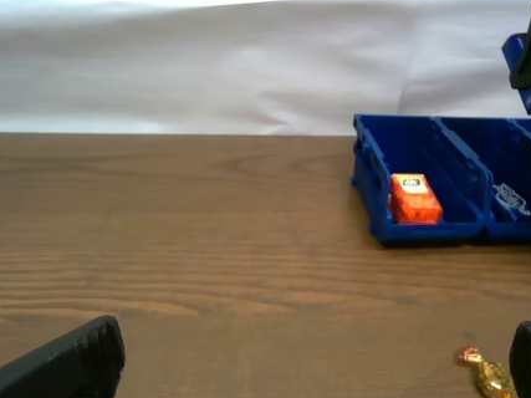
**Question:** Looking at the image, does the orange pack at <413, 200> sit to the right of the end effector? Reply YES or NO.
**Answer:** YES

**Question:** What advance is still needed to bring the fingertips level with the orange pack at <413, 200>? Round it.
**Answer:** That'd be 29 centimetres.

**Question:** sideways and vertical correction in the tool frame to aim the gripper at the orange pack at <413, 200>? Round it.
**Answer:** Move the gripper 8 centimetres right and 11 centimetres down.

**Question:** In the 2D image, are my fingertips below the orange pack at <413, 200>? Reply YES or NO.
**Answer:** YES.

